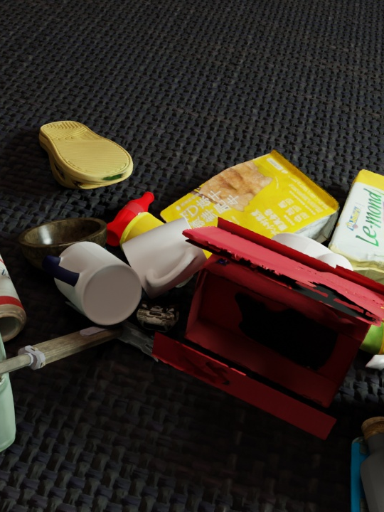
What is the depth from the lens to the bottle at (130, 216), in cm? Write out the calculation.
Opposite edges: (153, 193), (106, 243)
Real size parallel to the image plane: about 10.3 cm
Size in pixels = sqrt((153 - 106)^2 + (243 - 193)^2) = 69 px
Focal length: about 650 px
Depth = focal length * real size / size in pixels = 650 * 10.3 / 69 = 97.0 cm
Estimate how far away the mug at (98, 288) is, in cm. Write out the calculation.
Opposite edges: (66, 248), (128, 317)
Real size parallel to the image plane: about 11.4 cm
Size in pixels = sqrt((128 - 66)^2 + (317 - 248)^2) = 93 px
Depth = focal length * real size / size in pixels = 650 * 11.4 / 93 = 79.7 cm
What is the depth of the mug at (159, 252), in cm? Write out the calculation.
Opposite edges: (126, 260), (190, 226)
Real size parallel to the image plane: about 9.1 cm
Size in pixels = sqrt((190 - 126)^2 + (260 - 226)^2) = 72 px
Depth = focal length * real size / size in pixels = 650 * 9.1 / 72 = 82.2 cm
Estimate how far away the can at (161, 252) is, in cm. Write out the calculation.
Opposite edges: (126, 258), (190, 226)
Real size parallel to the image plane: about 10.1 cm
Size in pixels = sqrt((190 - 126)^2 + (258 - 226)^2) = 72 px
Depth = focal length * real size / size in pixels = 650 * 10.1 / 72 = 91.2 cm
